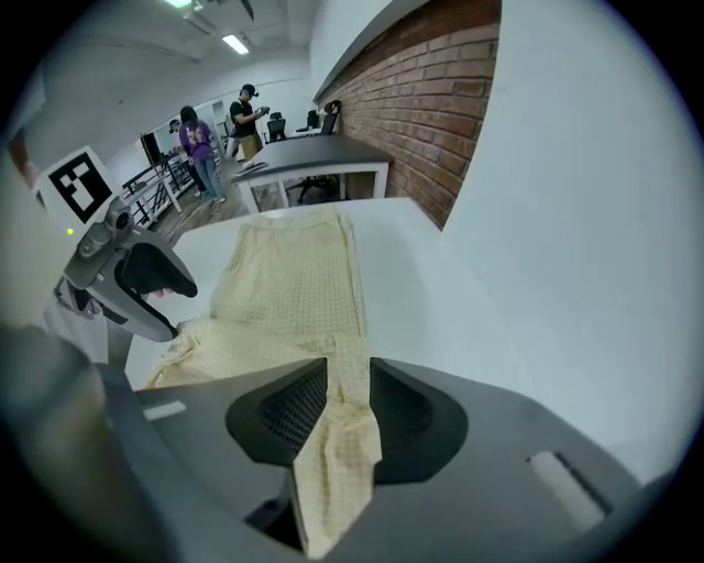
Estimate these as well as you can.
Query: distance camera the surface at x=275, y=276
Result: About 23.1 cm.
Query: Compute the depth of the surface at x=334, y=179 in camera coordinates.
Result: That's 217.2 cm.
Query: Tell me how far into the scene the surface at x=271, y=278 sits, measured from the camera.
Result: The camera is 22.9 cm from the surface at x=271, y=278.
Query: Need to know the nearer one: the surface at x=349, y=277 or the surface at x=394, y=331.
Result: The closer one is the surface at x=394, y=331.
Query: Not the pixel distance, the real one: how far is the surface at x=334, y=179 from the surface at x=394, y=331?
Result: Best guess: 248.3 cm.
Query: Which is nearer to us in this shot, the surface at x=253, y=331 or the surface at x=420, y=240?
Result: the surface at x=253, y=331
